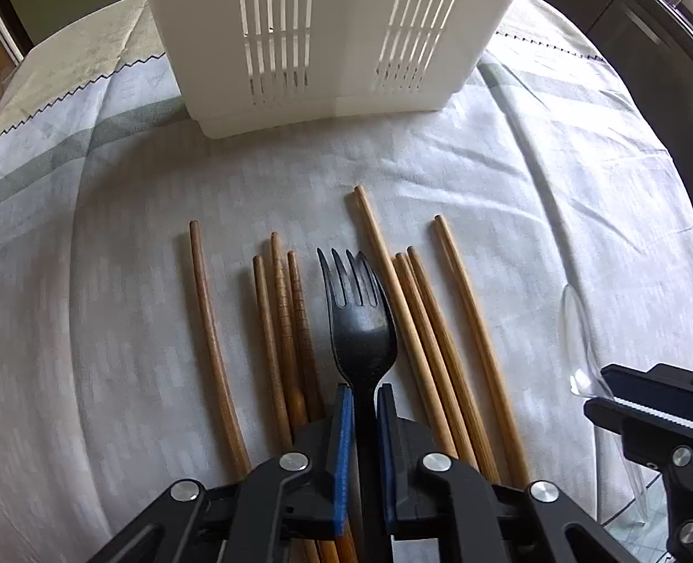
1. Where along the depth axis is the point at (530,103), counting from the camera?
Around 18.5 centimeters
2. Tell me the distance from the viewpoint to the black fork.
Around 12.2 centimeters
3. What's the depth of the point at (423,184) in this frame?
Around 15.6 centimeters
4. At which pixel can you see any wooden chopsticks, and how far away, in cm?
(422,336), 13.4 centimeters
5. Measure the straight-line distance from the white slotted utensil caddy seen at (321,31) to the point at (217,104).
Around 5.4 centimeters
